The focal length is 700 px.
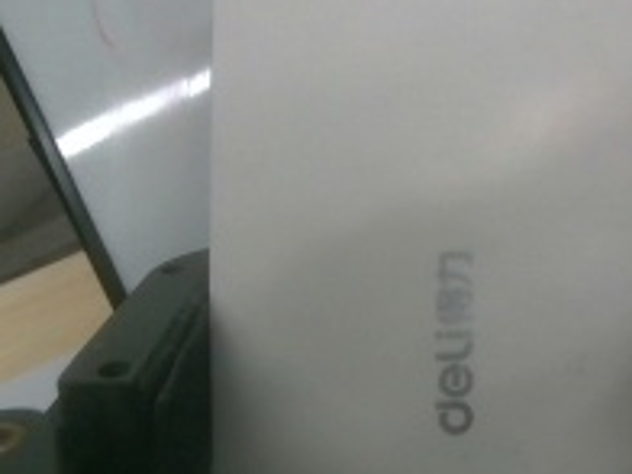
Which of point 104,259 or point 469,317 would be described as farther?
point 104,259

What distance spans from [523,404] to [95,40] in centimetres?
9.3

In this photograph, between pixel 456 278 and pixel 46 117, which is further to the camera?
pixel 46 117

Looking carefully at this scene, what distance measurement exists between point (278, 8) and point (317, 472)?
5.9cm

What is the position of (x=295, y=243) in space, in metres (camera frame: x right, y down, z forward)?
(-0.002, 0.001, 0.088)

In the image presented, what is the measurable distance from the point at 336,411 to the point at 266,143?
0.114 feet

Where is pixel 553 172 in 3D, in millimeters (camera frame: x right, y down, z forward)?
(30, -8, 87)

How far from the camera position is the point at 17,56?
12.2 cm

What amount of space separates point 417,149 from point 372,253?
0.01 metres

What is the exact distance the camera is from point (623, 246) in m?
0.09

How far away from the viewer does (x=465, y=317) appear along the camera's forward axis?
86mm

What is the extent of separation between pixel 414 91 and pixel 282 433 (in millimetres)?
46

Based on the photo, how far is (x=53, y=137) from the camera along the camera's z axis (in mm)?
123

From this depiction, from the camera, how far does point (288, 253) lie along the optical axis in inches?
3.47

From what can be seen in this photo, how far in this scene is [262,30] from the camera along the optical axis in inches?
3.62

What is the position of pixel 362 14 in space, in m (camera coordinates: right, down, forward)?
(0.006, -0.029, 0.091)

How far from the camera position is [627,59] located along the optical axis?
8.9 centimetres

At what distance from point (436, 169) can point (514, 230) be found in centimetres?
1.2

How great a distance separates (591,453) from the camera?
0.09m

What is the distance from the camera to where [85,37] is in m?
0.12
